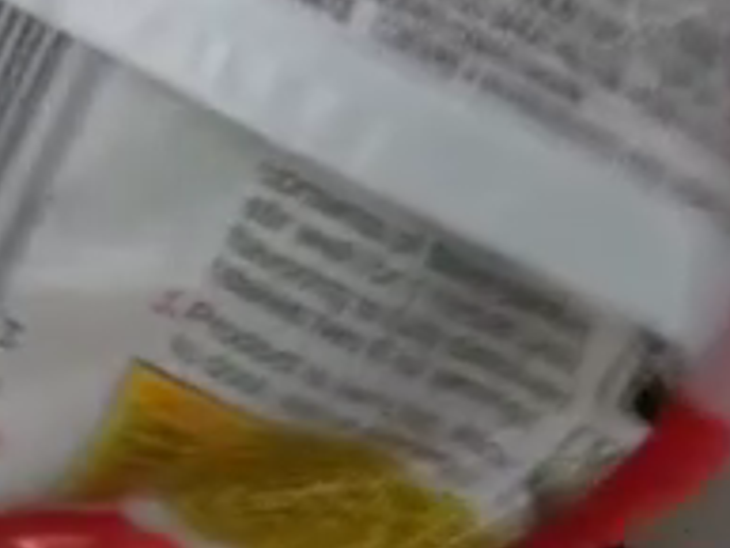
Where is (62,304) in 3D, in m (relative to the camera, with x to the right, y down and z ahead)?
(-0.019, 0.002, 0.074)

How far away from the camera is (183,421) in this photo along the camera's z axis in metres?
0.077

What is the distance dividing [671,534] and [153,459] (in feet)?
0.147

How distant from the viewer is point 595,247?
7.1 cm

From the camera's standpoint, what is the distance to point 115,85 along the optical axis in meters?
0.069

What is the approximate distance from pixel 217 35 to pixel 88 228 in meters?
0.014

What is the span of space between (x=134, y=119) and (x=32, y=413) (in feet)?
0.069

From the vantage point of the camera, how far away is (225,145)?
2.74 inches

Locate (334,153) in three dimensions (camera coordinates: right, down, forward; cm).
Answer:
(-0.2, -0.7, 6.9)

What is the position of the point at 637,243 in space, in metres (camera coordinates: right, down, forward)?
(0.015, -0.002, 0.072)

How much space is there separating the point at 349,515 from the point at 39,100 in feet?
0.108

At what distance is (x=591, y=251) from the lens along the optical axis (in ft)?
0.234

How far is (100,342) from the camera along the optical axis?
0.075 meters

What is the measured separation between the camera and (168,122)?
2.73 inches

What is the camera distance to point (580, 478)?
78 mm

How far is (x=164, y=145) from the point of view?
0.070m
